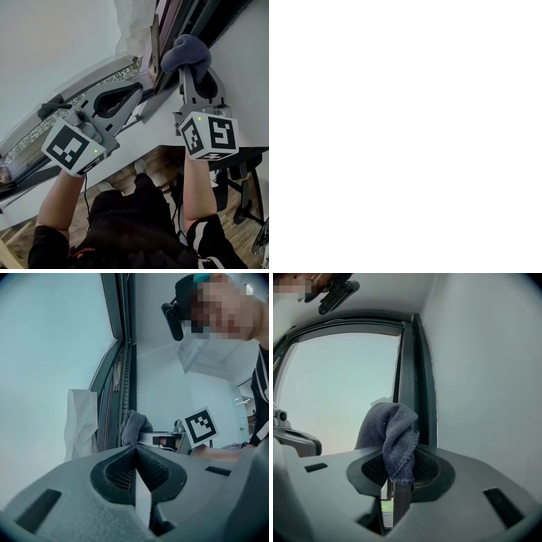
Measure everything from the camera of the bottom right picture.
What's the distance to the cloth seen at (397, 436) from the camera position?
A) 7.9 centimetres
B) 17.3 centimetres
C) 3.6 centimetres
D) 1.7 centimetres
A

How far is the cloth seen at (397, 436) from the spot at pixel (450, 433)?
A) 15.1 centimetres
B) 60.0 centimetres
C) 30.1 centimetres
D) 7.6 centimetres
D

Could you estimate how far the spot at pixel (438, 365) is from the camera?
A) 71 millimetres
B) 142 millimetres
B

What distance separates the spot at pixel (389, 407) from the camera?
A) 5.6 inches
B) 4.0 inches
B

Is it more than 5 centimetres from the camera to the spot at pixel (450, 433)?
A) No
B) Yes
B

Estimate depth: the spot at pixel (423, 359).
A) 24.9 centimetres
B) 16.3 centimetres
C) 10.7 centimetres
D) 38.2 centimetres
B

